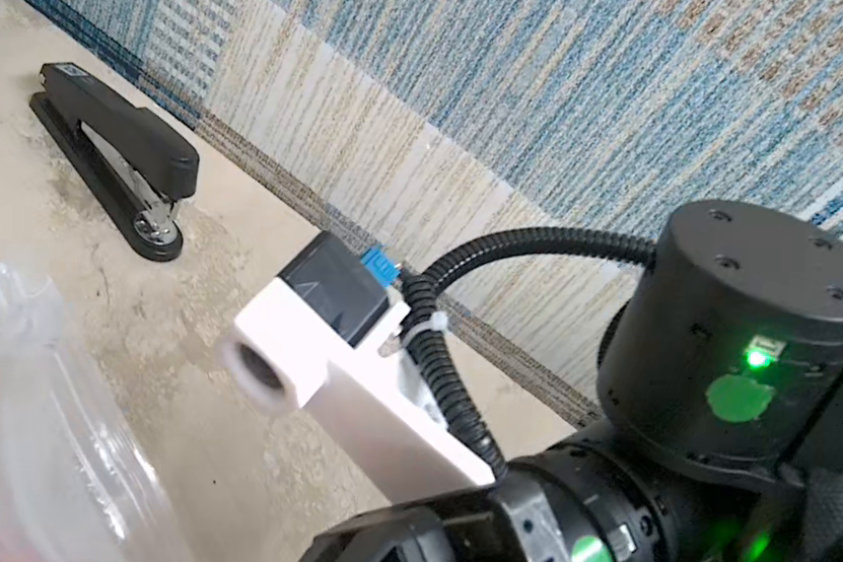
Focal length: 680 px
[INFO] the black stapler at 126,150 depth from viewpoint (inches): 17.3
